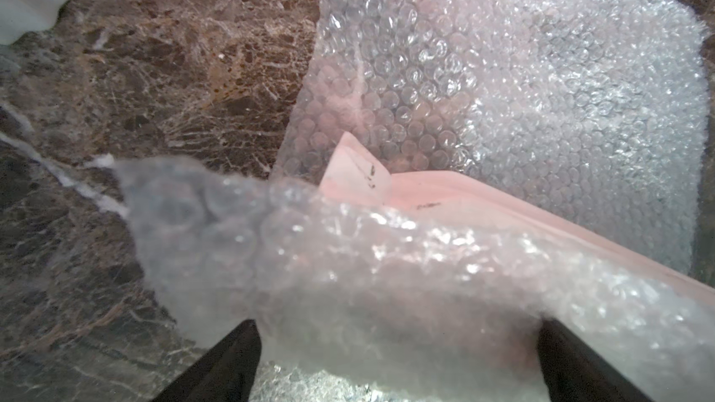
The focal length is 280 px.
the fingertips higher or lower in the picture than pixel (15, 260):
lower
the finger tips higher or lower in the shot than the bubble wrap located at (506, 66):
lower
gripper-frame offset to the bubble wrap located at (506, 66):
right: 7 centimeters, then up: 6 centimeters, then forward: 14 centimeters
